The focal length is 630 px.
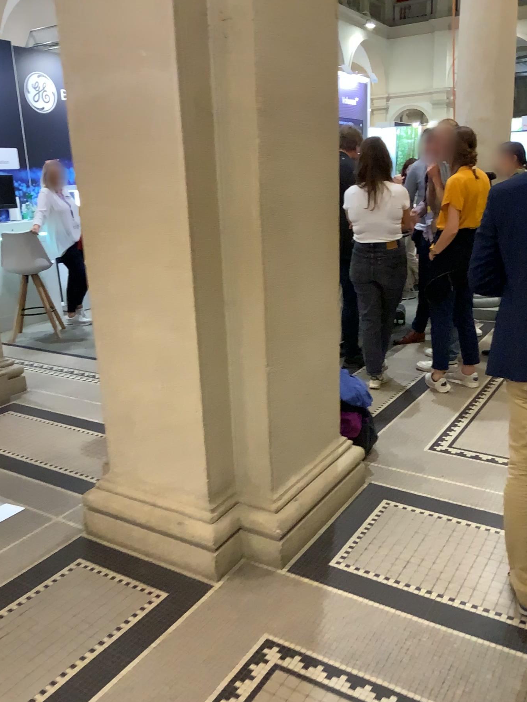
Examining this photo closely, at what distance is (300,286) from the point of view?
2.55 m

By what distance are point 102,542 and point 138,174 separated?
4.99ft

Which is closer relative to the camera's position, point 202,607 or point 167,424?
point 202,607

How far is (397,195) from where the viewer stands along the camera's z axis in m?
4.09

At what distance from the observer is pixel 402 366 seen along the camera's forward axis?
4946 millimetres

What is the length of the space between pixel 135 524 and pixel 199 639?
0.64 m

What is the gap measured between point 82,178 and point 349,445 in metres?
1.76

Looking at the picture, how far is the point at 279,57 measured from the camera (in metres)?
2.22

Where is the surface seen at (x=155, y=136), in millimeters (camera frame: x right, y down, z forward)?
(-369, -735, 2151)

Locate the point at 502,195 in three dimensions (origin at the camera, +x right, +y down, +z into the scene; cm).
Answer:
(76, -49, 200)

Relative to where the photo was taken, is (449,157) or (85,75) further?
(449,157)

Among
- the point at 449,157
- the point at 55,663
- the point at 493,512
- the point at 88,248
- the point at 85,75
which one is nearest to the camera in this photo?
the point at 55,663

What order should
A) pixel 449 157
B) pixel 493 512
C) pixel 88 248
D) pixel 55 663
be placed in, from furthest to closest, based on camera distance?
pixel 449 157 → pixel 493 512 → pixel 88 248 → pixel 55 663

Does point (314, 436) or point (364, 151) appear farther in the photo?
point (364, 151)

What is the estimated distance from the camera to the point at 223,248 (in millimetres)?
2345

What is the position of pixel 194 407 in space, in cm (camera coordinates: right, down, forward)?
(-26, 21, 235)

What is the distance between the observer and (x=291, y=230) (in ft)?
8.00

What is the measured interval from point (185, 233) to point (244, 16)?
2.42 feet

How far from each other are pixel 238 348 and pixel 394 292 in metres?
2.24

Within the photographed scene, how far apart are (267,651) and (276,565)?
0.45 meters

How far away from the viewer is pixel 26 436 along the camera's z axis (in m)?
3.85

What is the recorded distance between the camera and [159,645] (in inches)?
81.5

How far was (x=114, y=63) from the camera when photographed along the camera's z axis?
85.1 inches
